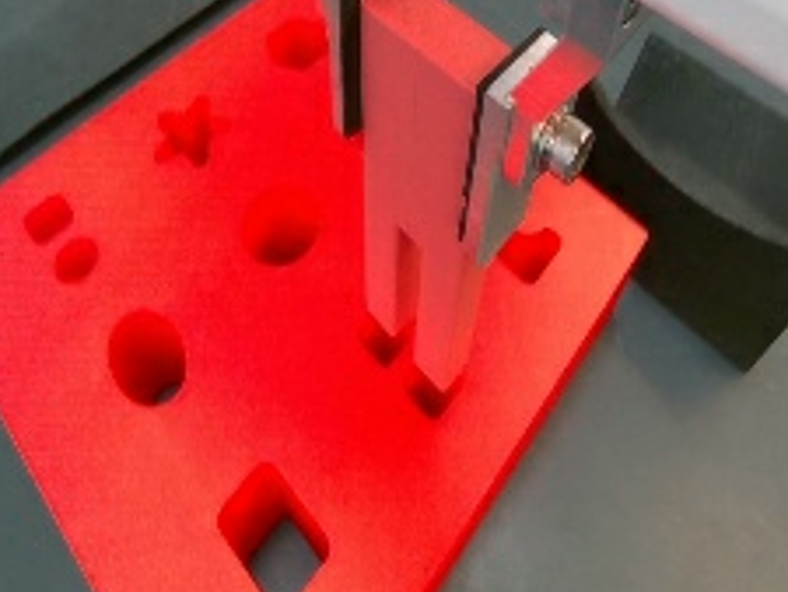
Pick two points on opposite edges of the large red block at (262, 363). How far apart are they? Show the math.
Actual size ≈ 23.4 cm
Endpoints: (14, 176), (476, 524)
Size in pixels = √((476 − 14)² + (524 − 176)²) = 578 px
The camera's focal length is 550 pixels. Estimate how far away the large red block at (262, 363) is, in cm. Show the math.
Depth = focal length × actual size ÷ size in pixels = 550 × 23.4 ÷ 578 = 22.3 cm
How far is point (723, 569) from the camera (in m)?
0.228
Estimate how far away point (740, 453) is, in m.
0.251
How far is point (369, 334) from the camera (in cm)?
23.1
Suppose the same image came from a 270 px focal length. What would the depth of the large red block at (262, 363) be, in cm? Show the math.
Depth = focal length × actual size ÷ size in pixels = 270 × 23.4 ÷ 578 = 10.9 cm
